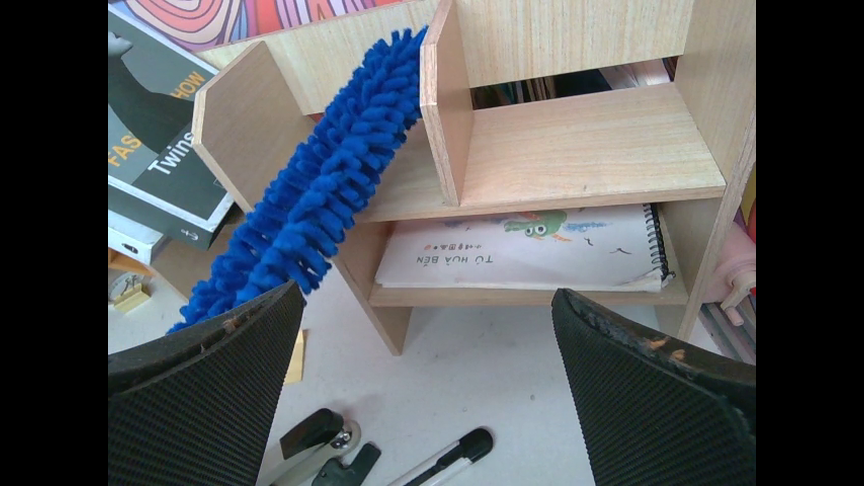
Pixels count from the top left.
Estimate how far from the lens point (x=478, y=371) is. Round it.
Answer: 19 inches
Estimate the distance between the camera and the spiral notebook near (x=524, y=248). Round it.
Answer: 16 inches
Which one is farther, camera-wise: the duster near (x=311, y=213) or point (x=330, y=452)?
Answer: point (x=330, y=452)
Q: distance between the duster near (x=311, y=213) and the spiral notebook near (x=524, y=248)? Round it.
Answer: 9 inches
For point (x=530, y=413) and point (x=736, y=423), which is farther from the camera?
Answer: point (x=530, y=413)
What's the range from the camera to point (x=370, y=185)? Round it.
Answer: 11 inches
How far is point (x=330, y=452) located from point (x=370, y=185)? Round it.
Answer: 13 inches
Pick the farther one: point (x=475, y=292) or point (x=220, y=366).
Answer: point (x=475, y=292)
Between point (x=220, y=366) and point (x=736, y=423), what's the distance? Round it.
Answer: 4 inches
